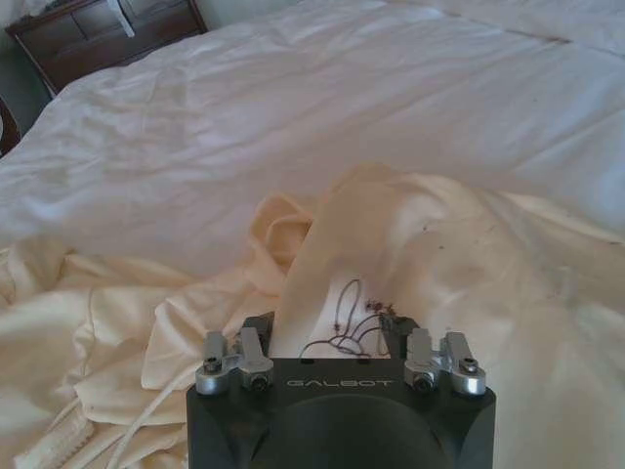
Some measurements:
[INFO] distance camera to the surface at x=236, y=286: 29.5cm
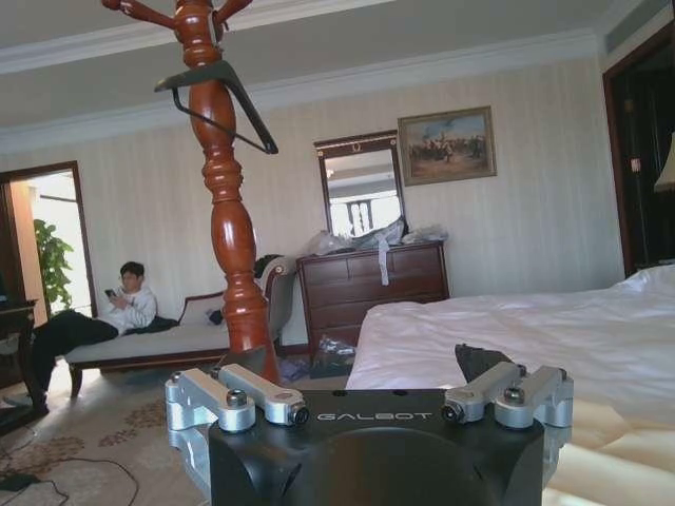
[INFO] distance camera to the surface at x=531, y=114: 361.5cm
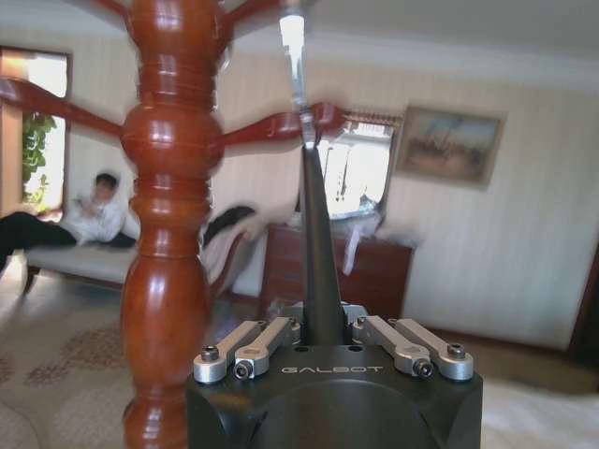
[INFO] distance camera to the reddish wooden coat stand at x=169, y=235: 32.4cm
